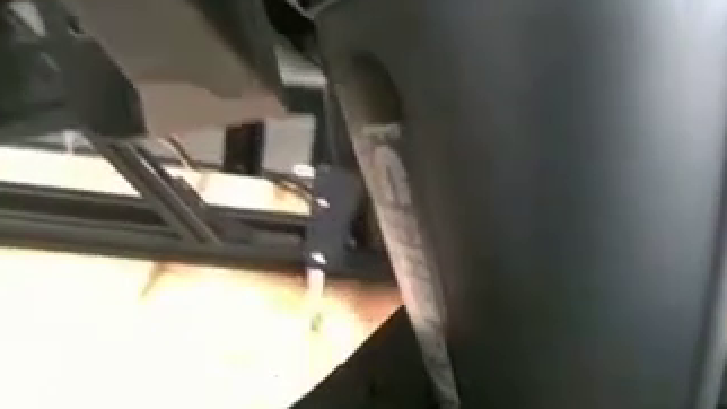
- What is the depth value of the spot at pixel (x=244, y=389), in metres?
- 0.468 metres
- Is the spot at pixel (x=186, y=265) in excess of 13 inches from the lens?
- yes
